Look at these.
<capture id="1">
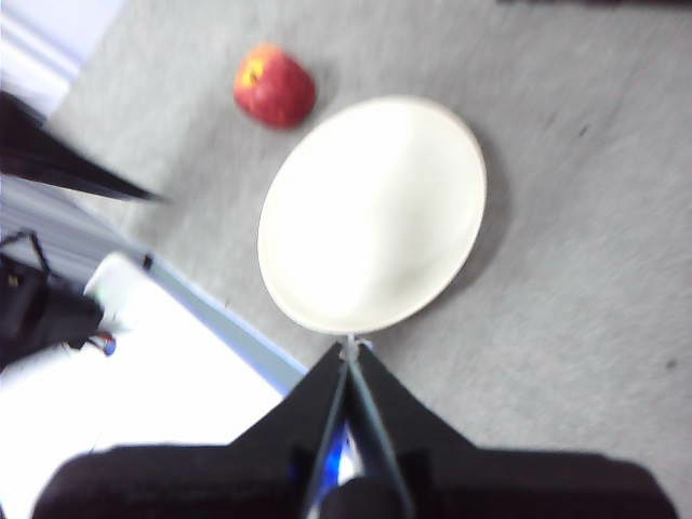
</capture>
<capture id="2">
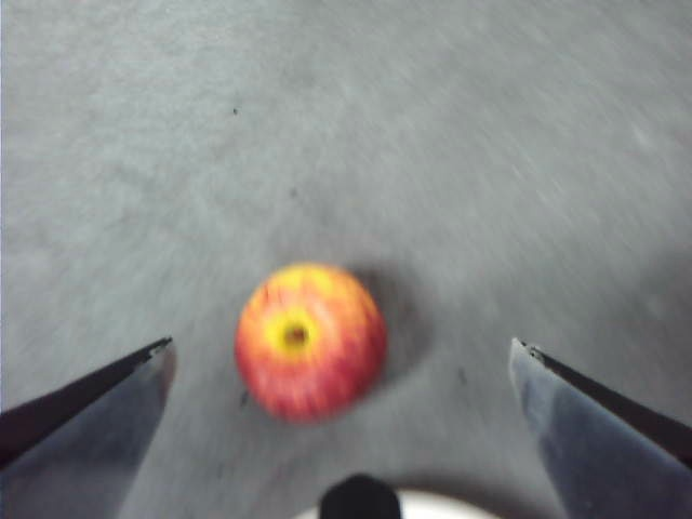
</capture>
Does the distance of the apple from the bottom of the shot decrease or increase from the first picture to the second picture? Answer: decrease
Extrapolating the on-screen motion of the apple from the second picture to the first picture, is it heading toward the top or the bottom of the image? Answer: the top
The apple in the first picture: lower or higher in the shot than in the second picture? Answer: higher
